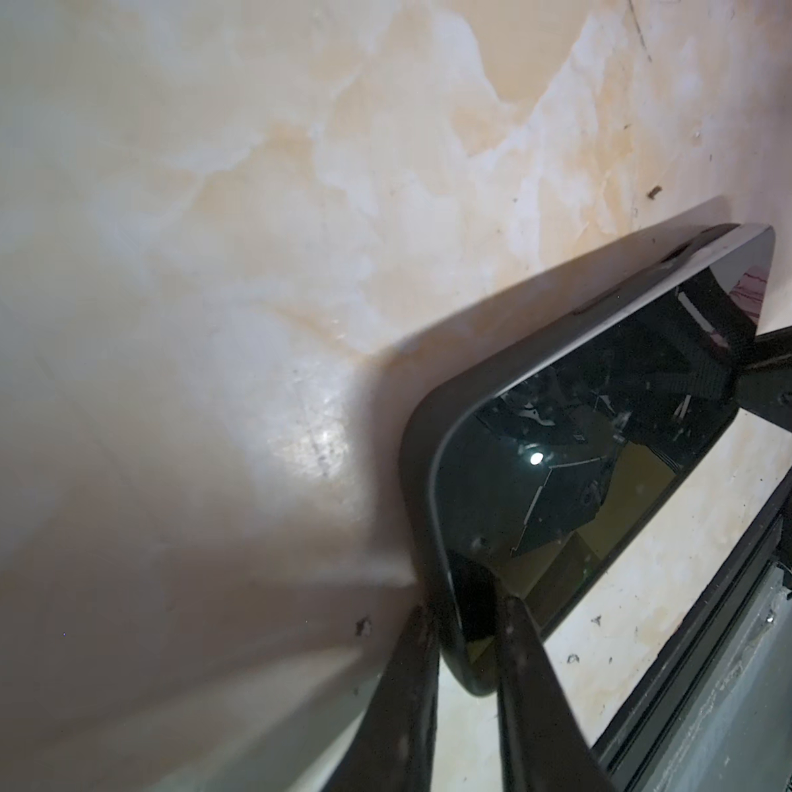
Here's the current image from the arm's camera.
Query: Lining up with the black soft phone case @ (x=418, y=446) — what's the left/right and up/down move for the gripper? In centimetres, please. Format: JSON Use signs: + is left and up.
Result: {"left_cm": 0.7, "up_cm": 4.2}
